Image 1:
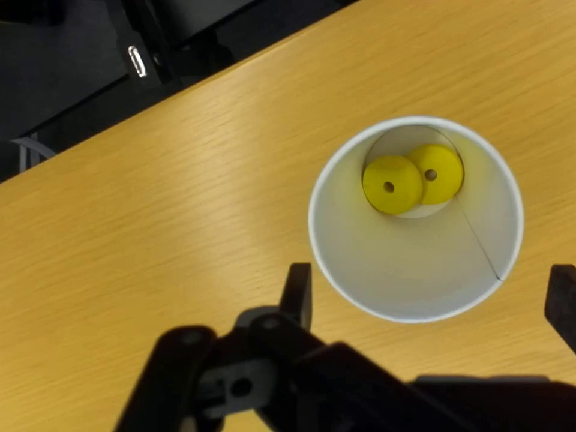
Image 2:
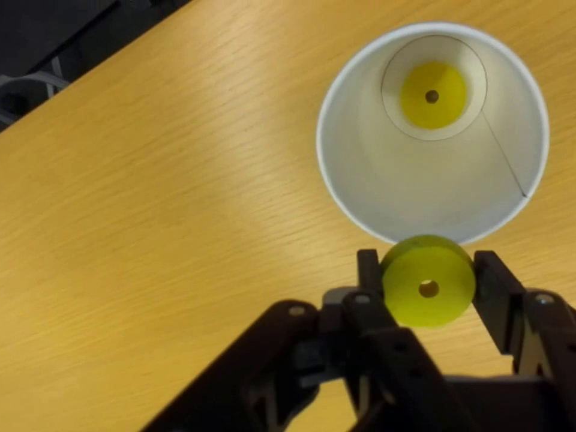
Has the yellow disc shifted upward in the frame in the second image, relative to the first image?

yes

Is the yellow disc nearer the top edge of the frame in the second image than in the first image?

yes

